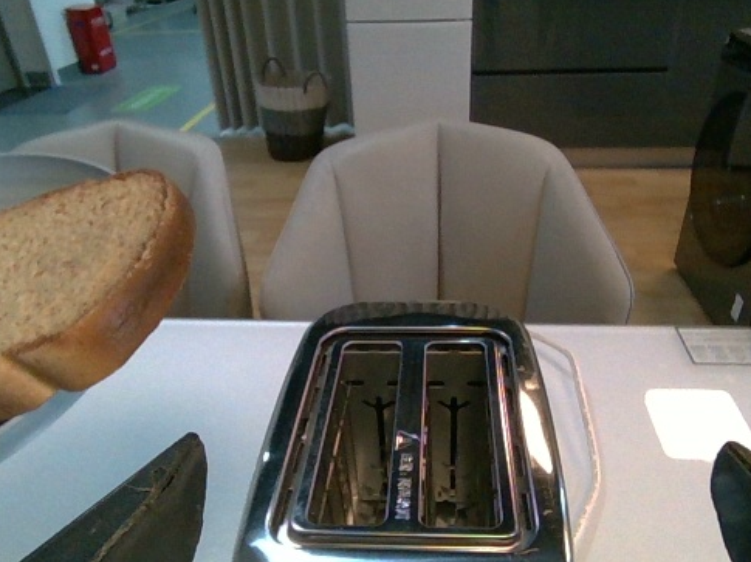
Would a 4.9 centimeters advance of the TCP along its approach vector fall short of the bread at (20, 299)? (yes/no)
Yes.

What's the camera depth reading for the toaster at (408, 469)?
Approximately 30.7 centimeters.

Compute the lateral displacement of the bread at (20, 299) from the center of the fingertips.
13.2 centimeters to the left.

Sideways move to line up with the toaster at (408, 469), please.
0.8 centimeters to the left.

